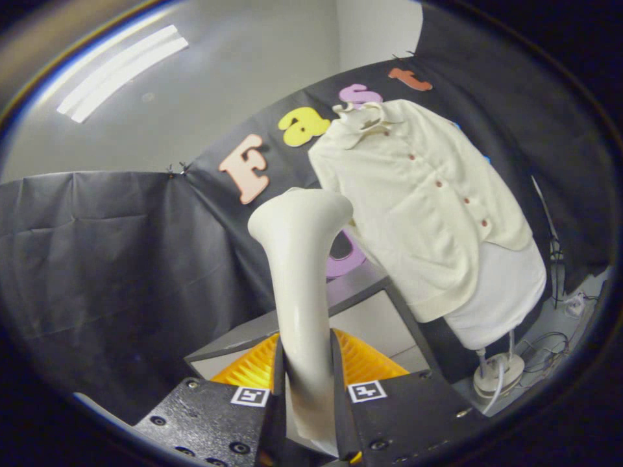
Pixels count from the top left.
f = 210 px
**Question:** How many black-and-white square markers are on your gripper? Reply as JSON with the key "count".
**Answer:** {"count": 2}

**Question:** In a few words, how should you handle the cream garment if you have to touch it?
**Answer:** Gently, without snagging the buttons.

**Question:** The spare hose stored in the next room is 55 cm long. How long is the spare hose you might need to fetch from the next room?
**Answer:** The spare hose is 55 cm long.

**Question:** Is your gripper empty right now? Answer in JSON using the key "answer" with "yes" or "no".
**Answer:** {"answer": "no"}

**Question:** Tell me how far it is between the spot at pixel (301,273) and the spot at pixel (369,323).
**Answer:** about 22.7 centimeters

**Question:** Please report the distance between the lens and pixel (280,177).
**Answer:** about 89.0 centimeters

